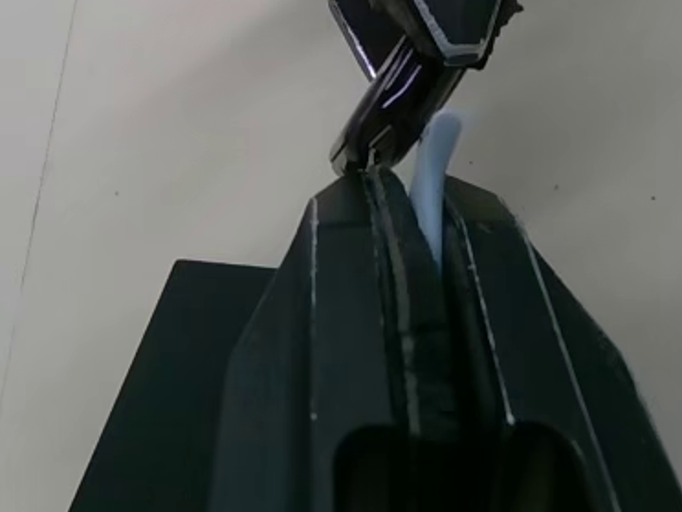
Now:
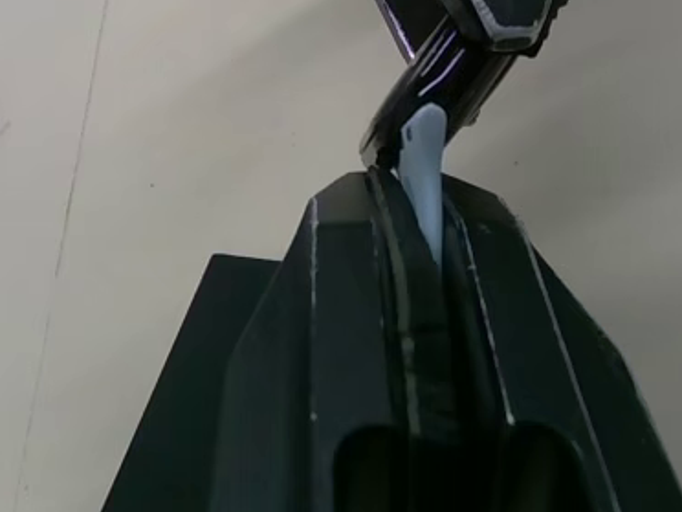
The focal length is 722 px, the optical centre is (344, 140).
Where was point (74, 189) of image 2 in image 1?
[40, 199]
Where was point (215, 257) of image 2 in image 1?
[179, 263]
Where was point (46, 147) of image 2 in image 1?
[13, 158]
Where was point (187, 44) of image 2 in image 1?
[152, 53]
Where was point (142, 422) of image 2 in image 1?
[105, 427]
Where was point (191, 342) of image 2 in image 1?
[154, 346]
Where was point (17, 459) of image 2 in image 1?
out of view
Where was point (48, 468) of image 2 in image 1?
[13, 476]
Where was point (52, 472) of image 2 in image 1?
[17, 480]
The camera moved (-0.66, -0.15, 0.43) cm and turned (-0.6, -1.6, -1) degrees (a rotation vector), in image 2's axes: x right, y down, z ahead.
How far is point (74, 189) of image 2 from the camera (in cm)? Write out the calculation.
Match in image 1: (40, 199)
Lens distortion: small
Without the rotation = (40, 199) rotated by (0.6, 1.6, 1) degrees = (63, 186)
Shift in x = 63 - 74 = -11 px
Pixels from centre = 63 - 344 = -281 px
Depth = (focal length * move right - pixels from centre * move ahead) / shift = (722 * (-0.66) - (-281) * 0.43) / (-11) = (-476.52 - (-120.83)) / (-11) = -355.69 / (-11) = 32.3 cm
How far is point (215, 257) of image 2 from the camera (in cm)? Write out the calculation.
Match in image 1: (179, 263)
Lens distortion: small
Without the rotation = (179, 263) rotated by (0.6, 1.6, 1) degrees = (198, 252)
Shift in x = 198 - 215 = -17 px
Pixels from centre = 198 - 344 = -146 px
Depth = (focal length * move right - pixels from centre * move ahead) / shift = (722 * (-0.66) - (-146) * 0.43) / (-17) = (-476.52 - (-62.78)) / (-17) = -413.74 / (-17) = 24.3 cm
